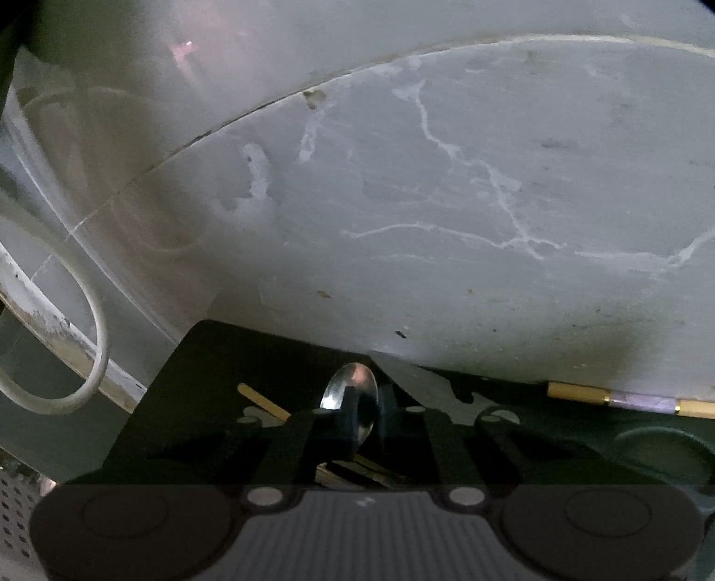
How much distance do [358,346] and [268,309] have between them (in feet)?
0.211

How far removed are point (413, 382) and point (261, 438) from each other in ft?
0.328

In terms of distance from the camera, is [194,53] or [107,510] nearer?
[107,510]

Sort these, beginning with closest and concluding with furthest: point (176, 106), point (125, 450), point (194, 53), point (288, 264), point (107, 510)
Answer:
point (107, 510) < point (194, 53) < point (176, 106) < point (288, 264) < point (125, 450)

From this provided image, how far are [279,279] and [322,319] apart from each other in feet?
0.107

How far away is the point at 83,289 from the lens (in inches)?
12.58

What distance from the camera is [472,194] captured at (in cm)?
9.1

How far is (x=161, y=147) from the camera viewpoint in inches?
5.30

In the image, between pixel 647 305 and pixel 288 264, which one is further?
pixel 288 264

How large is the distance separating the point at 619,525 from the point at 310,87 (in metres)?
0.125

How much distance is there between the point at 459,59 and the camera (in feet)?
0.208

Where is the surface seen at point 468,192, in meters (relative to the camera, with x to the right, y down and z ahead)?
(0.031, -0.028, 0.091)

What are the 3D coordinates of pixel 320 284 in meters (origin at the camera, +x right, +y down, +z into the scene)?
(-0.018, -0.003, 0.163)

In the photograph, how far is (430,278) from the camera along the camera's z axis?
12.5 centimetres

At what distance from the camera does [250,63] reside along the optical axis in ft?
0.280

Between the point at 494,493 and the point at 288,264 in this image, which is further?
the point at 288,264

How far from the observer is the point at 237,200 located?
141 mm

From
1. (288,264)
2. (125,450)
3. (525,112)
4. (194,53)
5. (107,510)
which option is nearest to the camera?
(107,510)

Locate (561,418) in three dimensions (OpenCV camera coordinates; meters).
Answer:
(0.088, 0.055, 0.123)

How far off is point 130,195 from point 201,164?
0.319 ft

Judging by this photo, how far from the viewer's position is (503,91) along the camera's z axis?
64 millimetres

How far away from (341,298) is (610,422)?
0.452 feet

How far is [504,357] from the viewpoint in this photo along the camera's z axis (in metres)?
0.139
